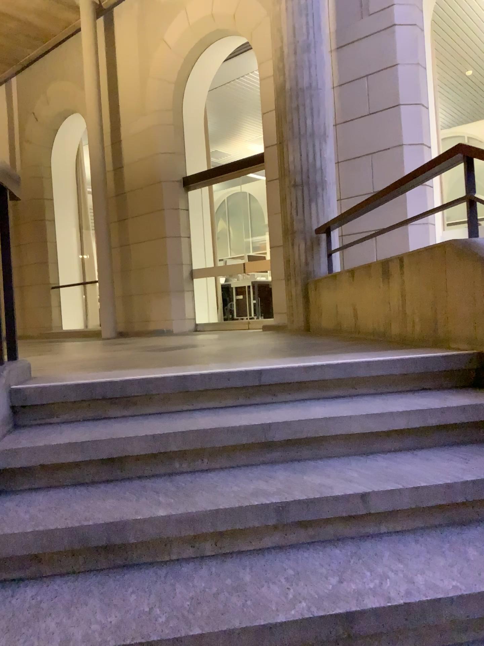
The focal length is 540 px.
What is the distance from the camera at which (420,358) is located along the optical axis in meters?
2.30

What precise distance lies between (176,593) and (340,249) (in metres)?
3.49

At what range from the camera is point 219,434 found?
1.86 m

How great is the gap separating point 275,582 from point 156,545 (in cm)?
38

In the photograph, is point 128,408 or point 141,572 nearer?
point 141,572

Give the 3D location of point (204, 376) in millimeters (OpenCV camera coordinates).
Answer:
(-149, 244, 2182)

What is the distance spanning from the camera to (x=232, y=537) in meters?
1.57

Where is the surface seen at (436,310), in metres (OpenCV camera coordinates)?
(0.97, -0.03, 2.66)

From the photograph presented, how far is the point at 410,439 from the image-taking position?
198 centimetres

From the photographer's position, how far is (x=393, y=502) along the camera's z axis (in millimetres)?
1614

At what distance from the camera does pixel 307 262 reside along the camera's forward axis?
194 inches

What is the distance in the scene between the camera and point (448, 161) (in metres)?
2.80

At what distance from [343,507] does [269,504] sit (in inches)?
8.7

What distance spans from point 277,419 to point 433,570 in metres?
0.70

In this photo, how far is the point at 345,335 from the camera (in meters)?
3.86

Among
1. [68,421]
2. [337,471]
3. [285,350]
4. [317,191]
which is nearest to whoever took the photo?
[337,471]

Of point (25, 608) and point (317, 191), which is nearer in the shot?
point (25, 608)

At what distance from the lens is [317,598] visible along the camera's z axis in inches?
50.4

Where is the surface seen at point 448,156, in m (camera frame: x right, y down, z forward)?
(1.08, -0.83, 2.80)

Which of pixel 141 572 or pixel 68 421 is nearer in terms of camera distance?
pixel 141 572

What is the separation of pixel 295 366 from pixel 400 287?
1128mm

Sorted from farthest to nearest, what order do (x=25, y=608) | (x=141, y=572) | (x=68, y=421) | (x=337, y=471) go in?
(x=68, y=421), (x=337, y=471), (x=141, y=572), (x=25, y=608)

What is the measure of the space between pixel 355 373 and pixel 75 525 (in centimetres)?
129
